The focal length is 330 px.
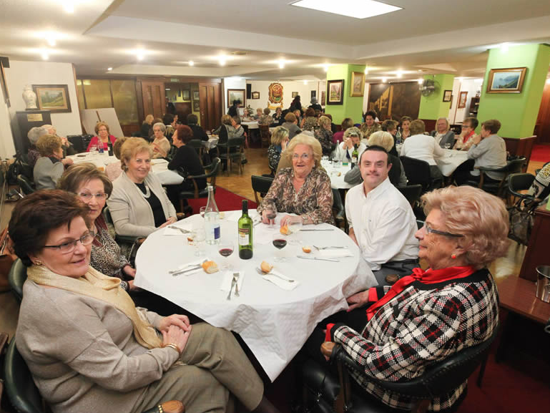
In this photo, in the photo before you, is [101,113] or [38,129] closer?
[38,129]

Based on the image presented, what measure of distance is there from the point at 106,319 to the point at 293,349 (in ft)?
2.74

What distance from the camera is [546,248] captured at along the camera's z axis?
2253 mm

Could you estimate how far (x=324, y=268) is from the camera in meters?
1.78

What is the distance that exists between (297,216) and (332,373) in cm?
117

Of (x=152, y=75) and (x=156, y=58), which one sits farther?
(x=152, y=75)

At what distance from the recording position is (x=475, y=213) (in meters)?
1.26

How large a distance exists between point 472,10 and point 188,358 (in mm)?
5967

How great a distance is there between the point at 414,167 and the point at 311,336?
11.7 ft

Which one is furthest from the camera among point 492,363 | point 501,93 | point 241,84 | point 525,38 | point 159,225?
point 241,84

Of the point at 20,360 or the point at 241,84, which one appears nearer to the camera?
the point at 20,360

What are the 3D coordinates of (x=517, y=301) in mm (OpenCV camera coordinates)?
(1452, 574, 2065)

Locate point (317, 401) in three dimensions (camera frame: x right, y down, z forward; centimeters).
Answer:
(18, 86, 145)

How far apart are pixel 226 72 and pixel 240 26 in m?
7.54

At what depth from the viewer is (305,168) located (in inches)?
109

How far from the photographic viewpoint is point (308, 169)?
279 centimetres

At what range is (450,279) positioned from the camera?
1278 millimetres

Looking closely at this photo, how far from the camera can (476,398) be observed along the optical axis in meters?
2.03

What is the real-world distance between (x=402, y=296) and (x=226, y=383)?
831mm

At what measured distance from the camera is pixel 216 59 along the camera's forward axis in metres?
8.49

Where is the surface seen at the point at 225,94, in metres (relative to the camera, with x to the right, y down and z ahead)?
(-2.34, -5.18, 15.11)

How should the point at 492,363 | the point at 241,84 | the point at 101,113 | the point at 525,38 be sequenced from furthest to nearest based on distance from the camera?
the point at 241,84 → the point at 101,113 → the point at 525,38 → the point at 492,363

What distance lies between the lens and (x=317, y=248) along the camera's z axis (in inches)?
79.7
